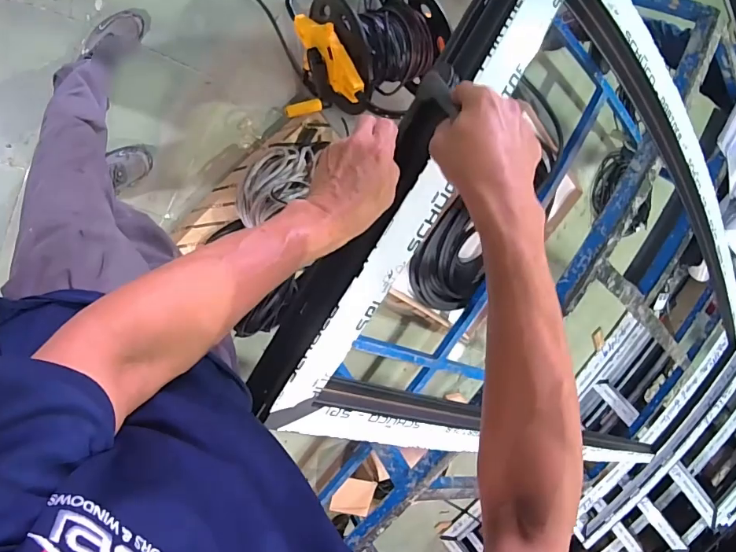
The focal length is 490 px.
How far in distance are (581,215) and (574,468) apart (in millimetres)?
1964

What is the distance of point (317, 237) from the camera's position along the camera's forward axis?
0.41 m

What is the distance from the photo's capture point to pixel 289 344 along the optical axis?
0.55 metres

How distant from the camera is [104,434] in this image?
0.666 ft

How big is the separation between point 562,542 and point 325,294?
0.34 metres

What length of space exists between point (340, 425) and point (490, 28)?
0.53 meters

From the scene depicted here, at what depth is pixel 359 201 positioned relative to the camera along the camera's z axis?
44.0 cm

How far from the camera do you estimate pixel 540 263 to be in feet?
1.06

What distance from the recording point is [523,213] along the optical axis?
1.064ft

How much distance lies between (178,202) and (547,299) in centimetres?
114.0

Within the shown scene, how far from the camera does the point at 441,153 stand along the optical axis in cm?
36.0

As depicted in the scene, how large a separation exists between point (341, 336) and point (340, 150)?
0.22 metres

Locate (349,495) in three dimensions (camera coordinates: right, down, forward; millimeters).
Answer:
(-58, 1032, 2133)

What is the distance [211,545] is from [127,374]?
0.437 feet

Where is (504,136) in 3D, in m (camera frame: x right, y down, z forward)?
(0.104, -0.104, 0.339)

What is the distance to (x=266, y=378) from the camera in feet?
1.86

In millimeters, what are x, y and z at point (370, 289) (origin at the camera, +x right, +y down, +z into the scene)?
(3, 14, 536)

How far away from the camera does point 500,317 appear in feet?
1.08
